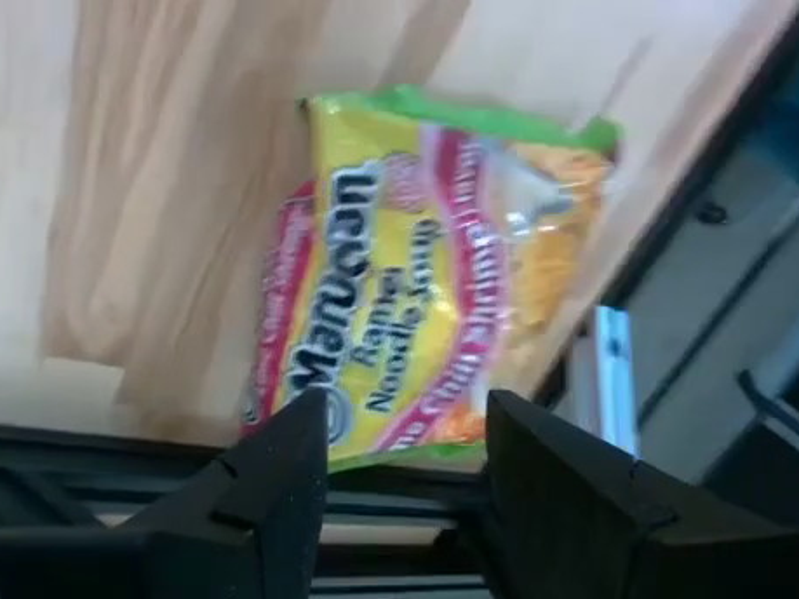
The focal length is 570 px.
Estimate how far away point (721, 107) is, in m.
0.230
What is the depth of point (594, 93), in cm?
20.5
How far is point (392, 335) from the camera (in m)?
0.174
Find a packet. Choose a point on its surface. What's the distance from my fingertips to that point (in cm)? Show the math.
Where the fingertips would meet: at (408, 418), depth ≈ 11.0 cm
Packet: at (432, 227), depth ≈ 16.3 cm
Ahead = object depth − fingertip depth = 16.3 − 11.0 = 5.3 cm
Right of the fingertips ≈ 1.2 cm
Down from the fingertips ≈ -4.6 cm
Straight-line distance = √(ahead² + right² + down²) = √(5.3² + 1.2² + (-4.6)²) = 7.1 cm
